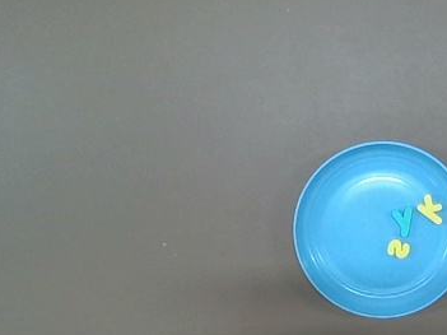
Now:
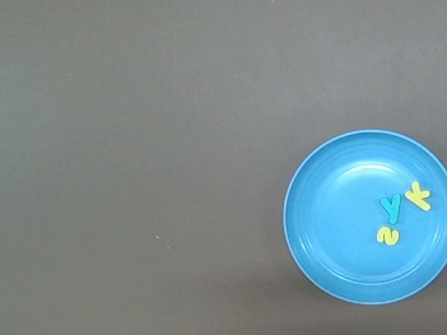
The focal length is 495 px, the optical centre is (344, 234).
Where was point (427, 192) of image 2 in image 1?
[439, 206]
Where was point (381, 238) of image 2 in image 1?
[392, 251]
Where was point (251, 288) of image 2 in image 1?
[258, 298]
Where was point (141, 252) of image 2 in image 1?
[148, 259]
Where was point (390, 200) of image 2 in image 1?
[402, 213]
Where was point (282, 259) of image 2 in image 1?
[290, 269]
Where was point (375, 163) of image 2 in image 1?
[387, 175]
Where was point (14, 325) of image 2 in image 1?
[16, 330]
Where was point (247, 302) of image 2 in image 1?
[254, 312]
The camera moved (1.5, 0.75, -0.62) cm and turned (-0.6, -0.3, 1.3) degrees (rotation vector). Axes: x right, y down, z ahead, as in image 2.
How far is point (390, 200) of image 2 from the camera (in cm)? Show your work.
Same point in image 1: (402, 213)
Lens distortion: small
With the camera's turn undone = (402, 213) rotated by (0.6, 0.3, -1.3) degrees = (404, 206)
Parallax in x = 404 − 390 = 14 px
Pixels from centre = 404 − 344 = 60 px
Depth = (focal length × move right − pixels from centre × move ahead) / parallax = (495 × 1.5 − 60 × (-0.62)) / 14 = (742.5 − (-37.2)) / 14 = 779.7 / 14 = 55.7 cm
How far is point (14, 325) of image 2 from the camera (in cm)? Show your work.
Same point in image 1: (16, 330)
Lens distortion: small
With the camera's turn undone = (16, 330) rotated by (0.6, 0.3, -1.3) degrees = (23, 332)
Parallax in x = 23 − 14 = 9 px, too small to triangulate
Depth ≈ 61.9 cm
